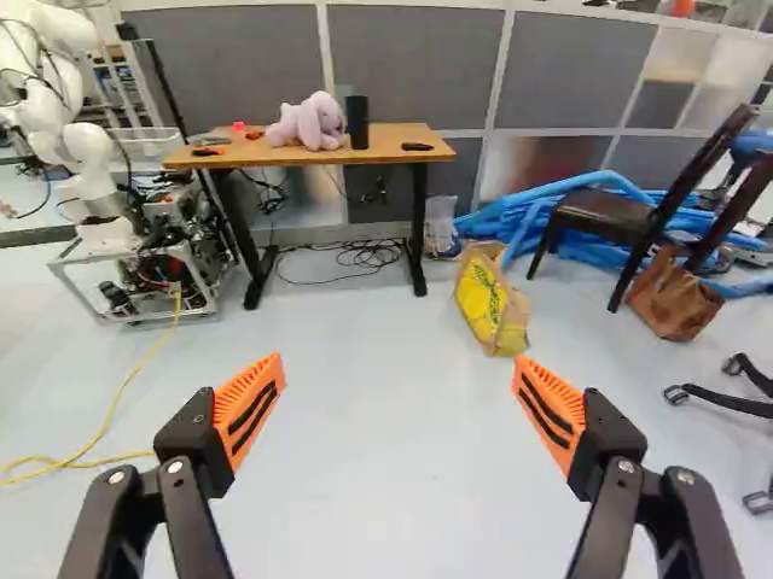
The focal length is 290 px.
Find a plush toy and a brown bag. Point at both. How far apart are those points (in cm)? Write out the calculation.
Plush toy: pixel (312, 121), depth ≈ 102.9 cm
Brown bag: pixel (669, 298), depth ≈ 130.5 cm
Offset across the image ≈ 167.9 cm
Depth offset = 130.5 - 102.9 = 27.6 cm
Total distance = √(offset across the image² + depth offset²) = √(167.9² + 27.6²) = 170.2 cm
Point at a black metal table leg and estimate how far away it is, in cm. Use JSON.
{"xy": [259, 268], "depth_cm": 154.6}
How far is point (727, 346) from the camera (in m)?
1.314
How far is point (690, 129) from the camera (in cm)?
179.2
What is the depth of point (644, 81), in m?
1.570
